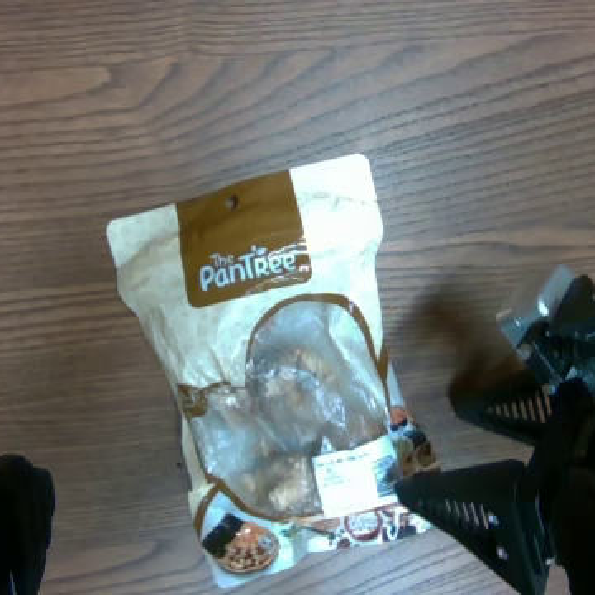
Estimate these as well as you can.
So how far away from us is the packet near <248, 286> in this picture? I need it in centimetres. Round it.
~29 centimetres
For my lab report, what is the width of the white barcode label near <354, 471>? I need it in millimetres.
~46 millimetres
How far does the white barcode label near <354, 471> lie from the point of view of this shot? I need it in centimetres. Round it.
~30 centimetres
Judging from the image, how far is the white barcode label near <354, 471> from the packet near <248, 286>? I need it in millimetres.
~119 millimetres
